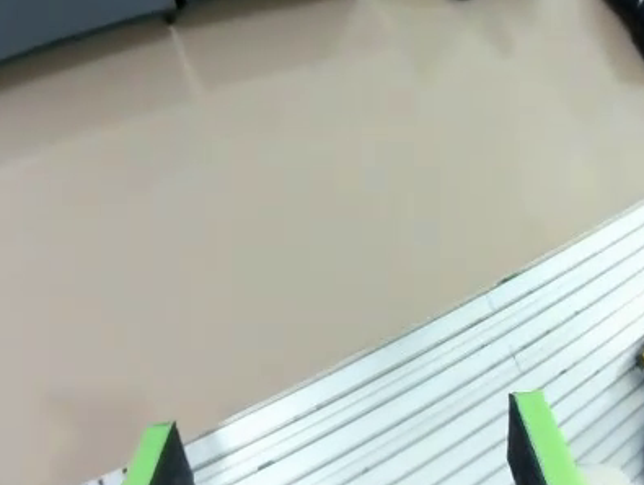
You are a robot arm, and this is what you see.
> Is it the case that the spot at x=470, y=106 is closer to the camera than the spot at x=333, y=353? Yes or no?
No.
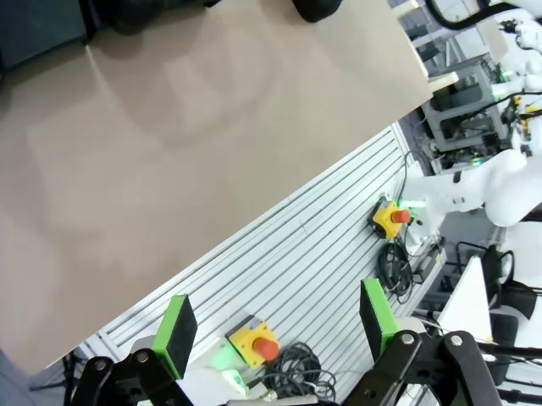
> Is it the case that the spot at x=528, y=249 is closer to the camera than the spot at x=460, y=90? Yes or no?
No.
